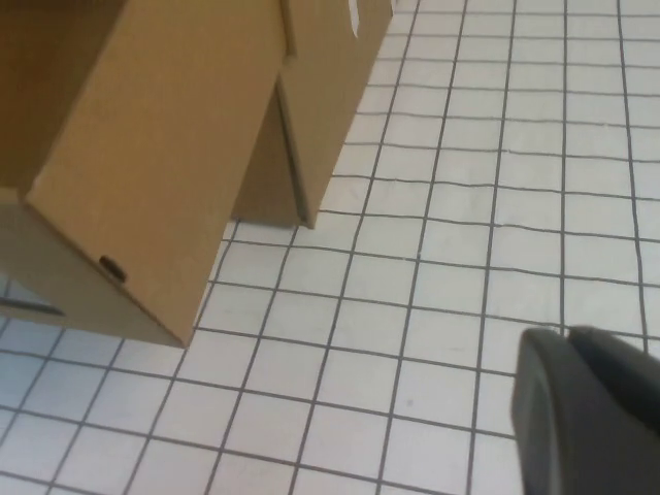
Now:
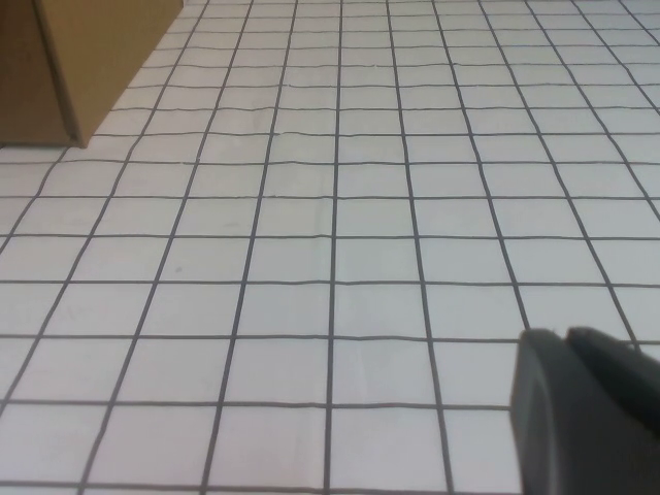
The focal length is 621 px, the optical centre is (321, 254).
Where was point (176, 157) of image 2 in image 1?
[398, 250]
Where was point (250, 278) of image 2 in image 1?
[478, 426]
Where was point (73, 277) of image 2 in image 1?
[318, 398]
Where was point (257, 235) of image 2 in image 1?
[482, 368]
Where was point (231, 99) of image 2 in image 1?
[448, 168]
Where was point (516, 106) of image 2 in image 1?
out of view
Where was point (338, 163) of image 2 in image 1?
[564, 276]
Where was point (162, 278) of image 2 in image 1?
[396, 412]
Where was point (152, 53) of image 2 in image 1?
[364, 90]
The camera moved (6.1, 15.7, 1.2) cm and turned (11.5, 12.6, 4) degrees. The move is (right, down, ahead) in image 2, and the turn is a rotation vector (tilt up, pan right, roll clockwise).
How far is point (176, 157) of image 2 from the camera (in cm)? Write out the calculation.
Same point in image 1: (398, 250)
Lens distortion: small
With the camera's turn undone = (398, 250) rotated by (-11.5, -12.6, -4) degrees = (265, 376)
Parallax in y = 376 - 157 = 219 px
Pixels from centre = 376 - 254 = 122 px
Depth = (focal length * move down - pixels from centre * move ahead) / parallax = (621 * 15.7 - 122 * 1.2) / 219 = (9749.7 - 146.4) / 219 = 9603.3 / 219 = 43.9 cm
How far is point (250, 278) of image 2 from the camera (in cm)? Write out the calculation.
Same point in image 1: (478, 426)
Lens distortion: small
With the camera's turn undone = (478, 426) rotated by (-11.5, -12.6, -4) degrees = (361, 554)
Parallax in y = 554 - 278 = 276 px
Pixels from centre = 554 - 254 = 300 px
Depth = (focal length * move down - pixels from centre * move ahead) / parallax = (621 * 15.7 - 300 * 1.2) / 276 = (9749.7 - 360) / 276 = 9389.7 / 276 = 34.0 cm
